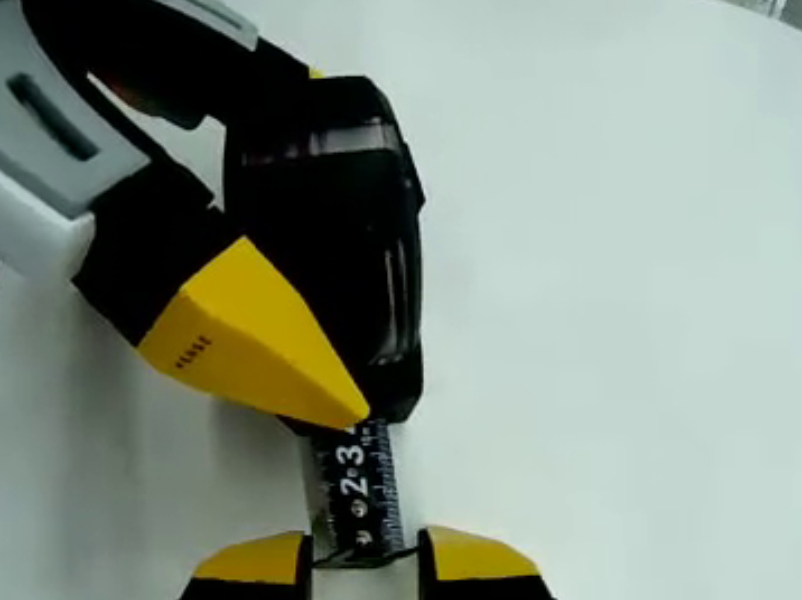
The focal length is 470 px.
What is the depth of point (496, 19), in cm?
30.1
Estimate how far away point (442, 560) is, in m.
0.088
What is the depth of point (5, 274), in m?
0.191
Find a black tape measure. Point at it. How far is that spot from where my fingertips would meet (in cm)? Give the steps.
Where the fingertips would meet: at (385, 526), depth ≈ 12.5 cm
Black tape measure: at (359, 516), depth ≈ 12.2 cm
Ahead = object depth - fingertip depth = 12.2 - 12.5 = -0.3 cm
Right of the fingertips ≈ -0.7 cm
Down from the fingertips ≈ -0.5 cm
Distance = √(ahead² + right² + down²) = √((-0.3)² + (-0.7)² + (-0.5)²) = 0.9 cm
